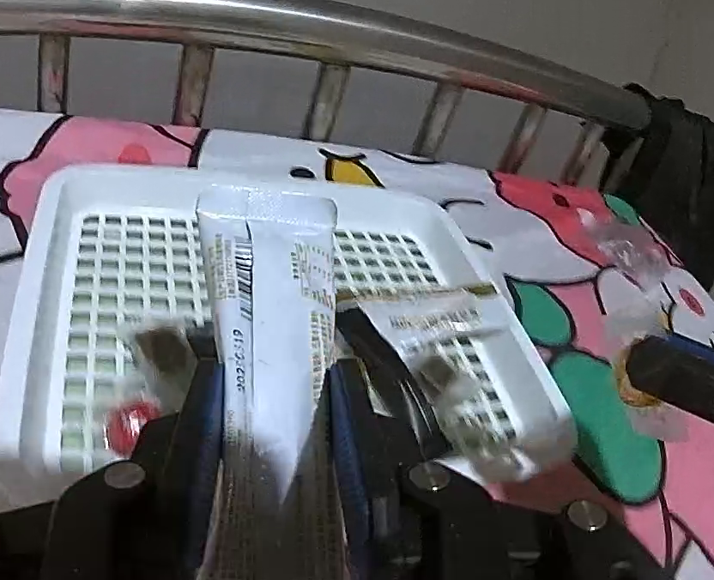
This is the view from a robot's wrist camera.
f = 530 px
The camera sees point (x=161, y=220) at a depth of 35.3 centimetres.
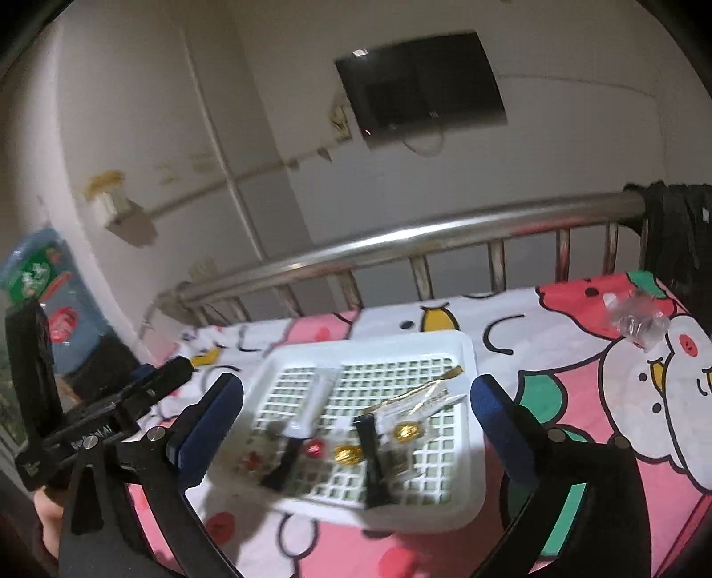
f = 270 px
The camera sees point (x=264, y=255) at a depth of 116.4 centimetres.
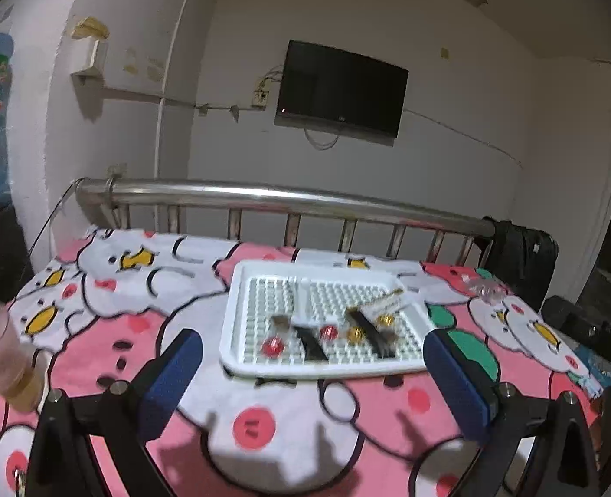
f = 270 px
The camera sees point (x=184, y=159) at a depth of 135.5 centimetres.
